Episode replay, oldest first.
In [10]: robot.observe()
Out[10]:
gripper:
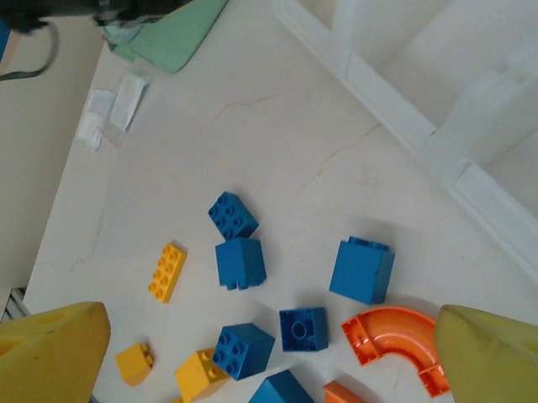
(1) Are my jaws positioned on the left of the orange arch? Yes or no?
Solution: yes
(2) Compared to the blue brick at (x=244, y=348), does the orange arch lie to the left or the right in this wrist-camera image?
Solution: right
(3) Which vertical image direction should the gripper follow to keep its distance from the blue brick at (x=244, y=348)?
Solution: up
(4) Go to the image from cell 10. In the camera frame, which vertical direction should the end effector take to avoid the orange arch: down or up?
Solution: up
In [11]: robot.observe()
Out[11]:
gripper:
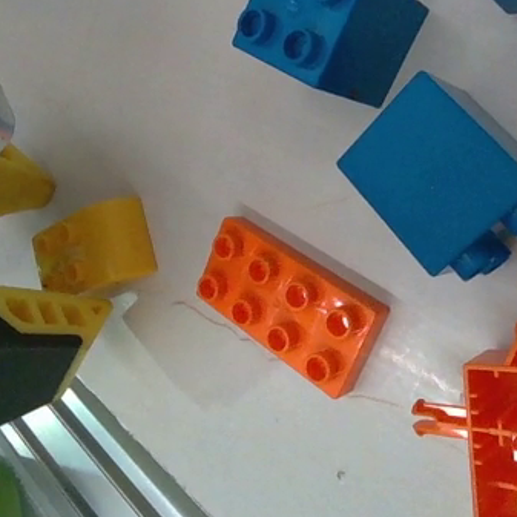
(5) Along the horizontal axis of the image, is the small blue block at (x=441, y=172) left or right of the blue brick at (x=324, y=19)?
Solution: right
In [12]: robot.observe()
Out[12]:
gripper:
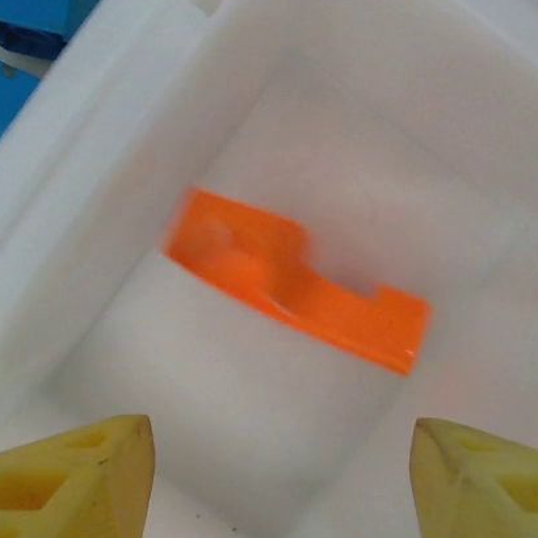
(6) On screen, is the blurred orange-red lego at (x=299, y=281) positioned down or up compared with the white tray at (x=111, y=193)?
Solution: down
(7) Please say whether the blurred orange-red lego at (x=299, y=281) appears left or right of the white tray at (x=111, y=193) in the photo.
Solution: right
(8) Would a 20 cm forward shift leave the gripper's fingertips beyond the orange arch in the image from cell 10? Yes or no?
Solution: yes
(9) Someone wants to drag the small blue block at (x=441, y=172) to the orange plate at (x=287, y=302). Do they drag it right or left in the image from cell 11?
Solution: left
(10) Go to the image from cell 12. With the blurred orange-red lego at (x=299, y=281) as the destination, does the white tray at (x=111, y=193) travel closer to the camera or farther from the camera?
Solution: farther
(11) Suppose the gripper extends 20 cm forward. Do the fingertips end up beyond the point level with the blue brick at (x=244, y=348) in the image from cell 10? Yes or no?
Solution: yes
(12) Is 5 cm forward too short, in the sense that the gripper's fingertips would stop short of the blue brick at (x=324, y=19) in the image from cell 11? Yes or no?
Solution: yes
